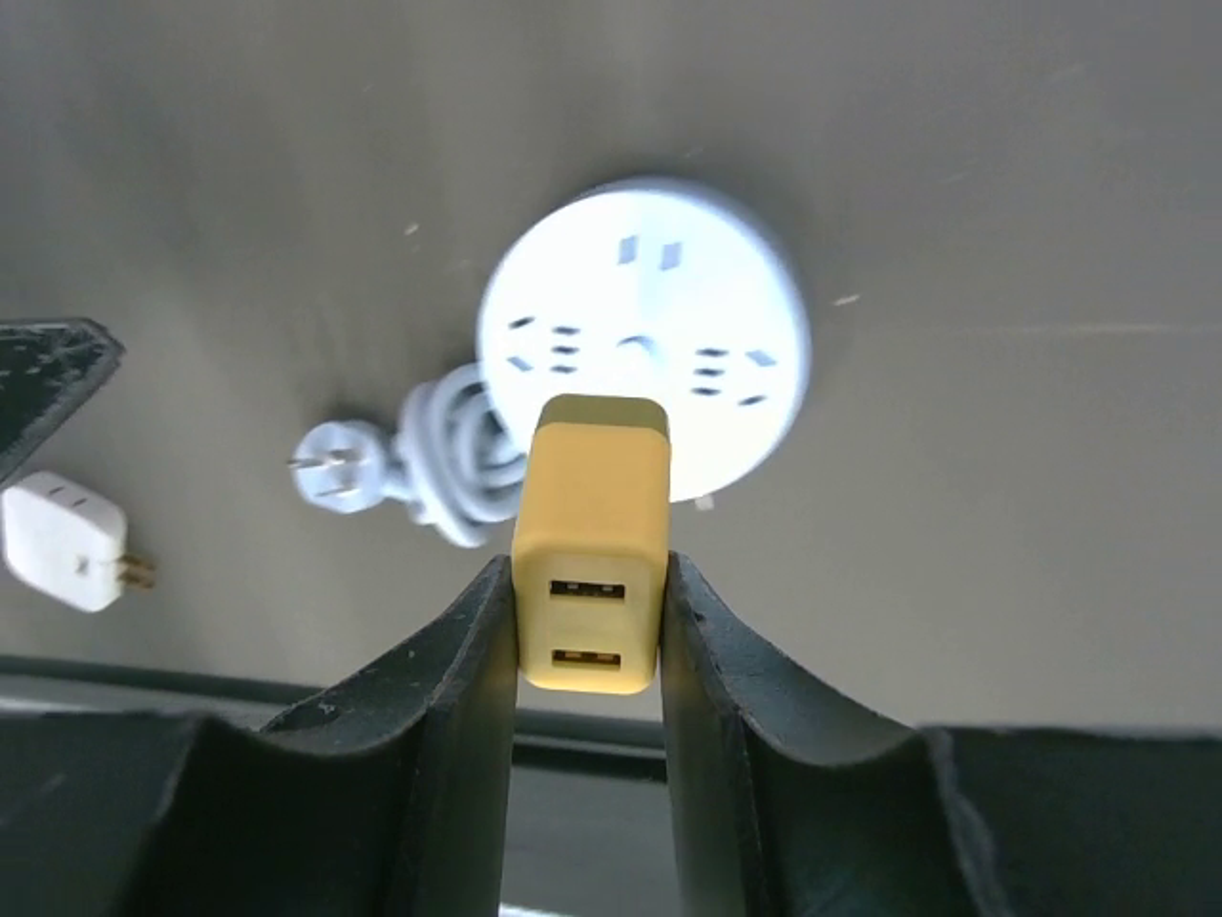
**Where along the depth axis is the yellow adapter, counting from the camera (cm)? Number only.**
12.4

**To pick up the yellow adapter, how wide is it across (cm)? Number only.**
2.6

**Length of the yellow adapter (cm)? Number only.**
5.6

**What's the depth to the white plug at (x=65, y=533) (cm)? Number only.**
35.7

